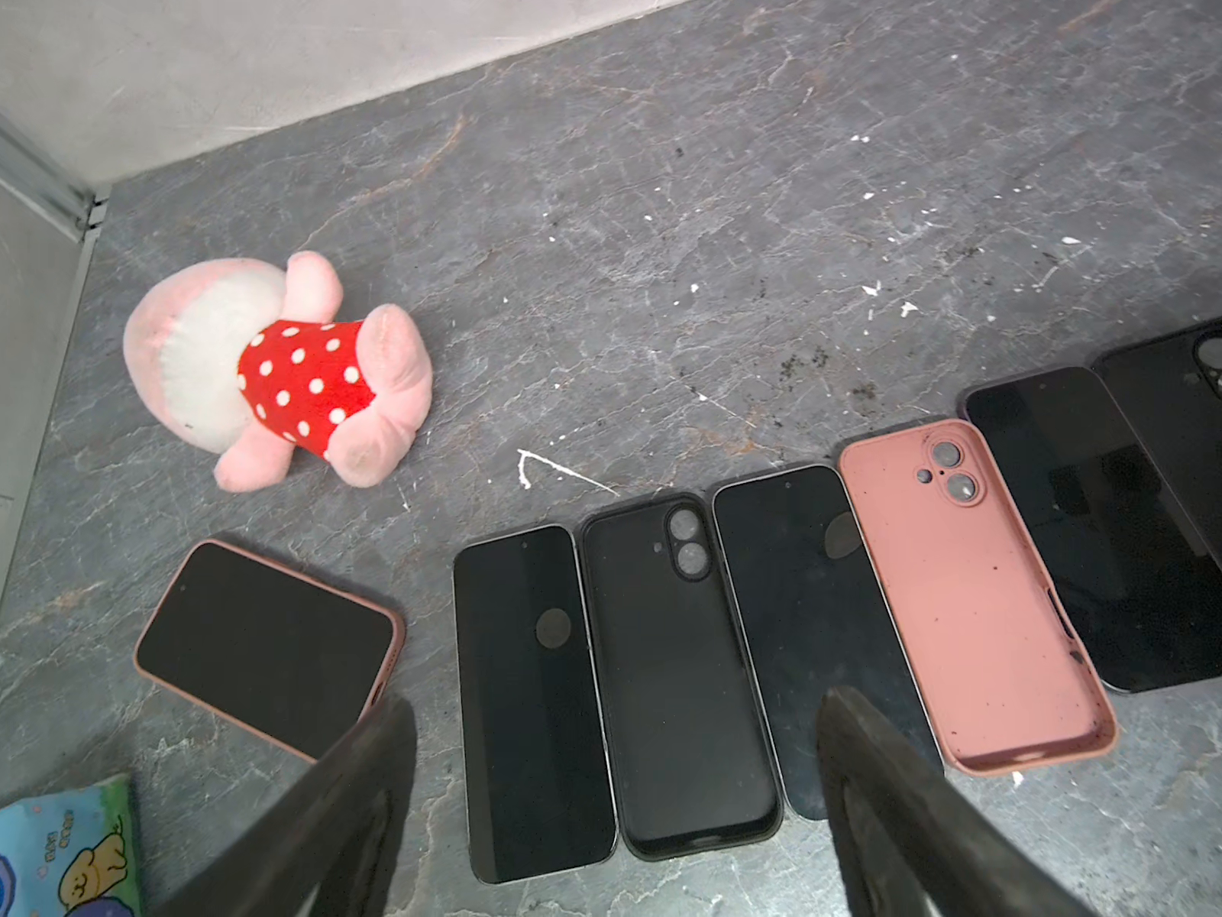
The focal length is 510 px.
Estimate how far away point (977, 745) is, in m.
0.230
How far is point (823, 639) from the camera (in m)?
0.253
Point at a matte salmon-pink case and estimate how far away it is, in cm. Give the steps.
Pixel: (1016, 701)
Opposite edges: (897, 628), (1047, 573)
Size in the image = √((1047 - 897)² + (628 - 573)²) = 160 px
Physical size ≈ 7.8 cm
Distance from the camera = focal length × physical size / size in the image = 510 × 7.8 / 160 = 24.9 cm
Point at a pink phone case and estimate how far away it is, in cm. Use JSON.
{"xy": [399, 628], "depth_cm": 28.2}
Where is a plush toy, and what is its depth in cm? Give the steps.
Pixel: (262, 377)
Opposite edges: (132, 377), (430, 365)
Size in the image = √((430 - 132)² + (377 - 365)²) = 298 px
Physical size ≈ 16.6 cm
Distance from the camera = focal length × physical size / size in the image = 510 × 16.6 / 298 = 28.4 cm
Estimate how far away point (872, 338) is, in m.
0.316
